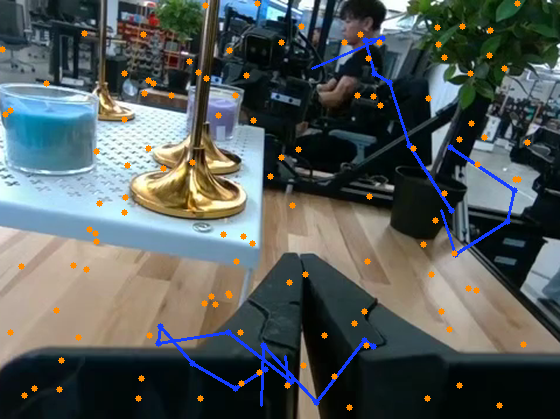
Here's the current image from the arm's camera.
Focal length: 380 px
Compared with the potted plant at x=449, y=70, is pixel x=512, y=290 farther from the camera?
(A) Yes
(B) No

(B)

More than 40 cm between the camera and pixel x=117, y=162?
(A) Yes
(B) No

(B)

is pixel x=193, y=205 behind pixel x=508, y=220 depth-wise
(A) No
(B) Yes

(A)

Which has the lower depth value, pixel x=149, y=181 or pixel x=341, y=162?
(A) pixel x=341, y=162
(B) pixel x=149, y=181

(B)

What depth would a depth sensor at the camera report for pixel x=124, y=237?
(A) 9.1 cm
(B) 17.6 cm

(B)

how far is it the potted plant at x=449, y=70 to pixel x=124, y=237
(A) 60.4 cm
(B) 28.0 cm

(A)

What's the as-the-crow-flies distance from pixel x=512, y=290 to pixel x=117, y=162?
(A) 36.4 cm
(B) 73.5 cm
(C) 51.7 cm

(C)

